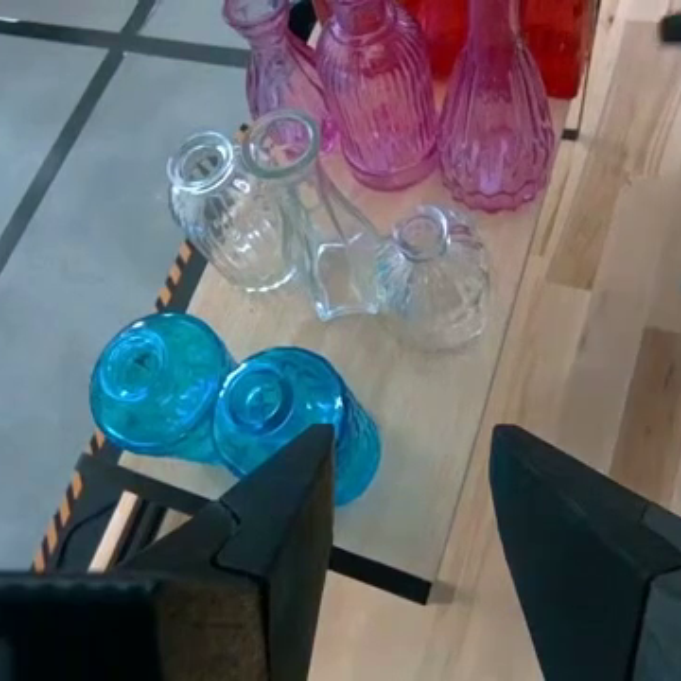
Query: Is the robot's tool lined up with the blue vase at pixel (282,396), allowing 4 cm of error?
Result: No.
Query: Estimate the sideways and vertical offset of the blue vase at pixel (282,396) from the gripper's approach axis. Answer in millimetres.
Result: 44 mm left / 48 mm down.
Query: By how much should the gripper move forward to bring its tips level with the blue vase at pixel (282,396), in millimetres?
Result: 129 mm forward.
